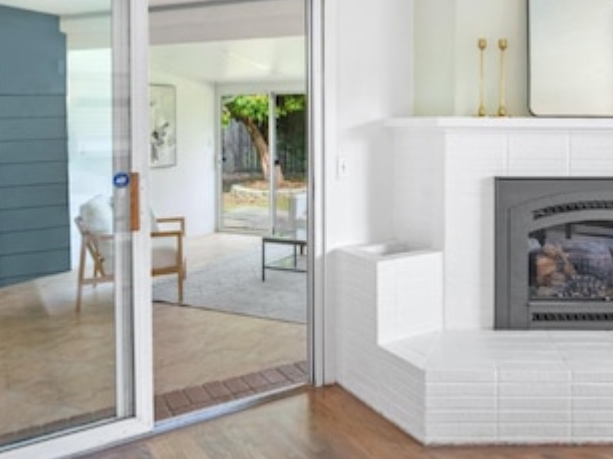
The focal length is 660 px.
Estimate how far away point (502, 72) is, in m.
3.135
